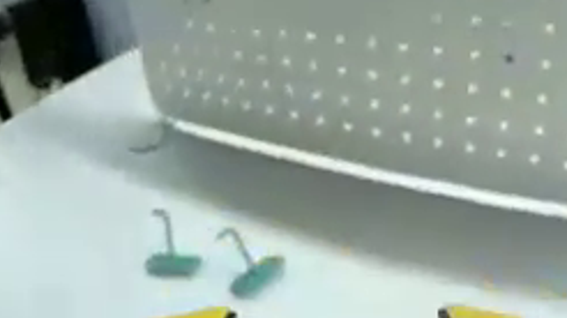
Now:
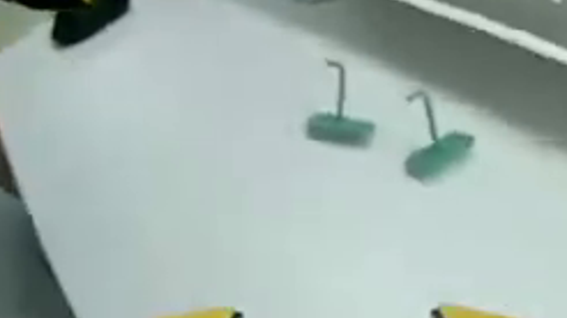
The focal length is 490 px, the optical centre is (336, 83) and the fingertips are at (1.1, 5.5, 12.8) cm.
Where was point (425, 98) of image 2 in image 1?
[235, 233]
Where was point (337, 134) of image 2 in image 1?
[171, 270]
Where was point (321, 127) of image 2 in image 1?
[157, 265]
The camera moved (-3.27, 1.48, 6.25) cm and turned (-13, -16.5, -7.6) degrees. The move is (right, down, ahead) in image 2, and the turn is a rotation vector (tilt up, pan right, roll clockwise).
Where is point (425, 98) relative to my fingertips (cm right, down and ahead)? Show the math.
In image 1: (235, 233)
Lens distortion: too large to triangulate
Estimated depth ≈ 32.0 cm
Right of the camera = (x - centre x) · depth / focal length = (425 - 336) · 32.0 / 490 = 5.8 cm
Down from the camera = (y - centre y) · depth / focal length = (98 - 83) · 32.0 / 490 = 1.0 cm
From the fingertips = (right, down, depth) - fingertips = (5.8, 1.0, 32.0) - (1.1, 5.5, 12.8) = (4.7, -4.5, 19.2) cm
Between the fingers? no
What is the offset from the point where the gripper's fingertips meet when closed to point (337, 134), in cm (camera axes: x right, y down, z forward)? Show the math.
In image 1: (171, 270)
Lens distortion: too large to triangulate
Estimated depth ≈ 30.8 cm
Right of the camera = (x - centre x) · depth / focal length = (337 - 336) · 30.8 / 490 = 0.1 cm
Down from the camera = (y - centre y) · depth / focal length = (134 - 83) · 30.8 / 490 = 3.2 cm
From the fingertips = (right, down, depth) - fingertips = (0.1, 3.2, 30.8) - (1.1, 5.5, 12.8) = (-1.0, -2.3, 18.0) cm
Between the fingers? no
